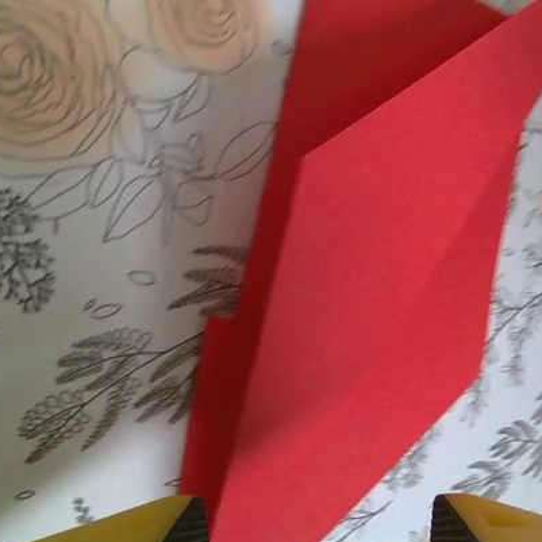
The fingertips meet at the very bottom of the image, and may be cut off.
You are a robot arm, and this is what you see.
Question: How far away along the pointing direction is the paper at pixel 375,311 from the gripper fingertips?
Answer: 4.6 cm

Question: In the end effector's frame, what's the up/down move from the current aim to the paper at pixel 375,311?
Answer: 2.0 cm up

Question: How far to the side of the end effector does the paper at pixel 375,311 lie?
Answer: 1.4 cm to the right

